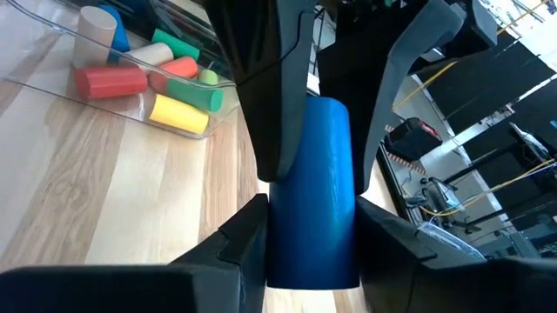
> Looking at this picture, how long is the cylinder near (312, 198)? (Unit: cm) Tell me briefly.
Estimated 6.1 cm.
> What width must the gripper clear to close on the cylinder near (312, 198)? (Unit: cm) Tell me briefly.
That'd be about 2.8 cm.
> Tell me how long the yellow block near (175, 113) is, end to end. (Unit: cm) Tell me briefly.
Roughly 5.9 cm.
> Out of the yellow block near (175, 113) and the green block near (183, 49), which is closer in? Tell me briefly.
Pretty sure it's the yellow block.
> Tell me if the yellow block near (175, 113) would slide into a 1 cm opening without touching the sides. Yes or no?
no
